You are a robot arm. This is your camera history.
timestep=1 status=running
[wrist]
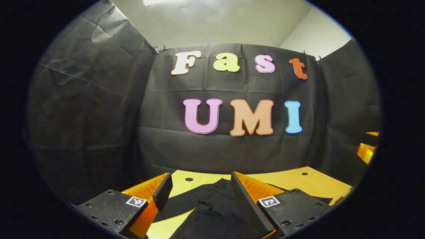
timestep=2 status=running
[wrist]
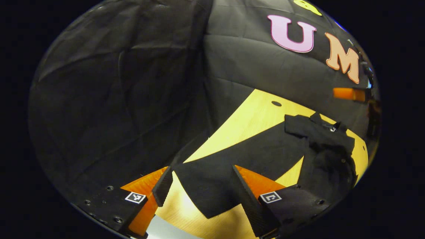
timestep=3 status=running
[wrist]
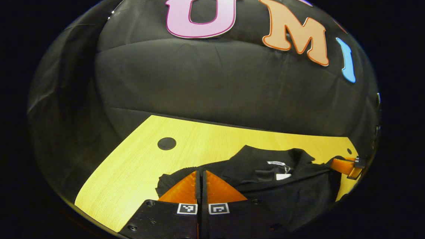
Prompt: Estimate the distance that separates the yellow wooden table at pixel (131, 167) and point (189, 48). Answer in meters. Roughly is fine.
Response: 0.41

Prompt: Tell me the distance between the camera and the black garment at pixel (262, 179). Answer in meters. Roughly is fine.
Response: 0.20

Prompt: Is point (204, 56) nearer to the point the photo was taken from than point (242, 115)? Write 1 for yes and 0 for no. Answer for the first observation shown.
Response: 0

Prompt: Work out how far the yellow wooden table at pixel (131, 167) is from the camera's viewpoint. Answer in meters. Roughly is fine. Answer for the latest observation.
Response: 0.20

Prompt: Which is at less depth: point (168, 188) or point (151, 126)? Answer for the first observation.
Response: point (168, 188)

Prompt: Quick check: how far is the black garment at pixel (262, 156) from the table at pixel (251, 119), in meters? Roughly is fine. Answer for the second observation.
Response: 0.16

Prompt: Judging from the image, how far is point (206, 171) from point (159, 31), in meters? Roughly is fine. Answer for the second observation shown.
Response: 0.53

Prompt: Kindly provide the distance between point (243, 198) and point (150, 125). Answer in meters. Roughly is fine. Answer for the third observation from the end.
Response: 0.96

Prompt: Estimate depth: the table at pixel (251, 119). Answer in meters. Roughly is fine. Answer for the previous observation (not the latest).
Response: 0.35

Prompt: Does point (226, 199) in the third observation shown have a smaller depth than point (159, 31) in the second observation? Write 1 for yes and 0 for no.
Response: 1

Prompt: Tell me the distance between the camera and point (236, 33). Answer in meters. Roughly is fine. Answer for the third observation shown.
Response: 0.26

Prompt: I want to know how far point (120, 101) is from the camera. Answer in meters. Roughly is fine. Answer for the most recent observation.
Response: 0.43

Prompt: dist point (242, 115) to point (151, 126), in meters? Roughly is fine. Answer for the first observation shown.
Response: 0.72

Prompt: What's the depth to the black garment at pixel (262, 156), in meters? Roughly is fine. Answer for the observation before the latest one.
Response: 0.22

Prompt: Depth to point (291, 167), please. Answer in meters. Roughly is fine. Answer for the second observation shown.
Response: 0.20

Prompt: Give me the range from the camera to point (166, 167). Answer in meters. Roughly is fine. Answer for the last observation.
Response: 0.22

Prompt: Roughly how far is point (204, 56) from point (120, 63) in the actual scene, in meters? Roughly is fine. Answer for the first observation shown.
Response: 0.74

